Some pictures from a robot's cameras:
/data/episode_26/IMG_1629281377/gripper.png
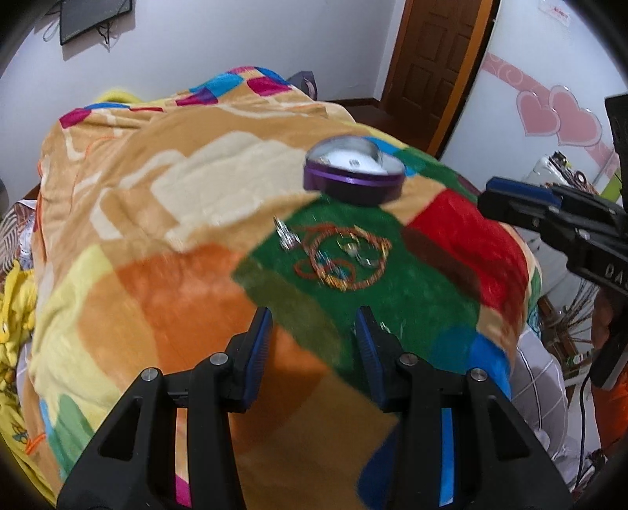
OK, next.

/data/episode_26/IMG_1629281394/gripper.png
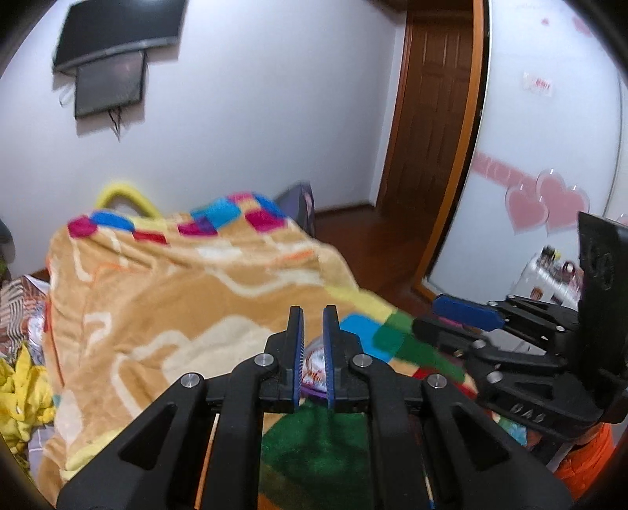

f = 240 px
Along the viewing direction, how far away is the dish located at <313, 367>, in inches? 10.9 in or so.
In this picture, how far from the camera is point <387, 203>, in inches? I'd say 85.3 in.
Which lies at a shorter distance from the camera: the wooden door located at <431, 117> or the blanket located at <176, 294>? The blanket is nearer the lens.
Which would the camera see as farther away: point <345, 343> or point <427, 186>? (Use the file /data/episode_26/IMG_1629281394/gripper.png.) The farther one is point <427, 186>.
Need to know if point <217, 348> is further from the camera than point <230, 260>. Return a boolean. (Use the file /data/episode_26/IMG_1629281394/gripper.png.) False
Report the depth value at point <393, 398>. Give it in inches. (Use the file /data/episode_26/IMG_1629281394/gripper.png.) It's about 2.4 in away.
